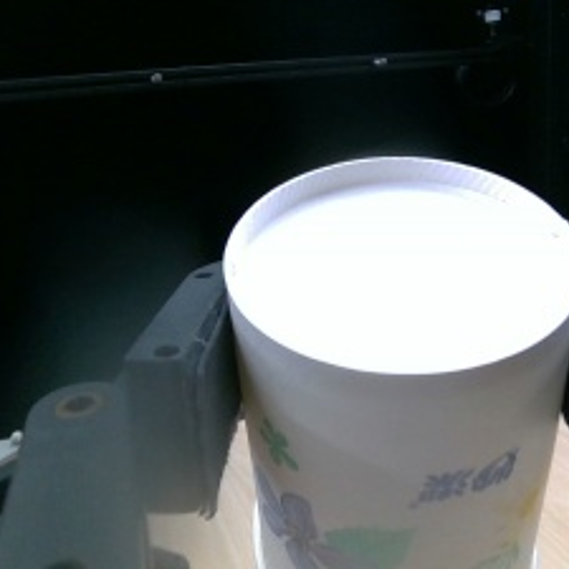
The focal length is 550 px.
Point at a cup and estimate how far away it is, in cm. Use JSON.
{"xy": [400, 380], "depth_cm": 6.6}
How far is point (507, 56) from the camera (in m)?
1.431
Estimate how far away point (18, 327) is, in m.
1.097
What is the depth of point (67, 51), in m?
1.047
